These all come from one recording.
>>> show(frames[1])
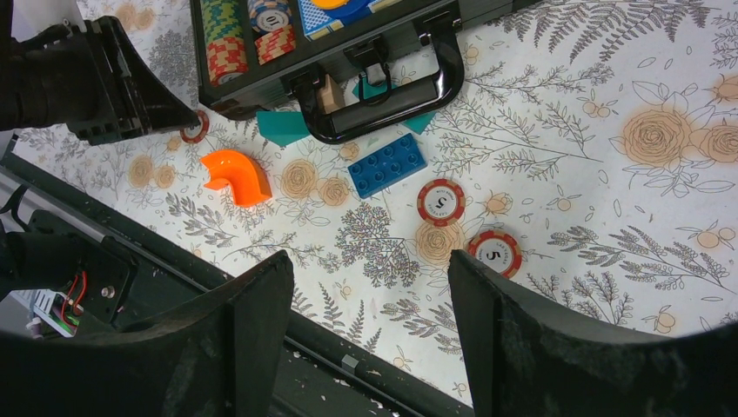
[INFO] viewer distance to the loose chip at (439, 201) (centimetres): 31.1
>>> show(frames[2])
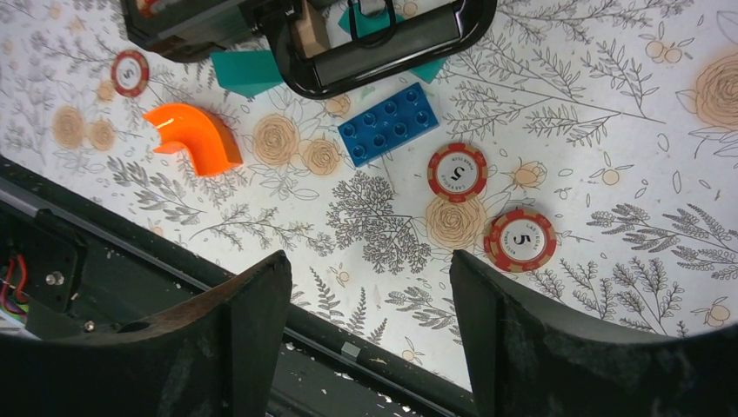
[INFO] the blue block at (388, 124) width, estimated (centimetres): 3.2
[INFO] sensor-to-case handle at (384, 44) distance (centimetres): 22.1
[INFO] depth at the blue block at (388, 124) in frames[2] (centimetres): 25.3
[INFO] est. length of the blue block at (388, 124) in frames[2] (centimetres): 6.3
